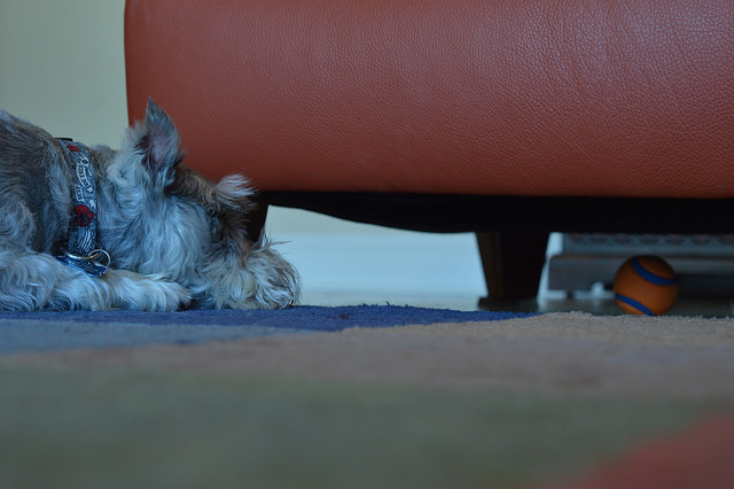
Please work out how wide the orange and blue ball is.
About 0.060 meters across.
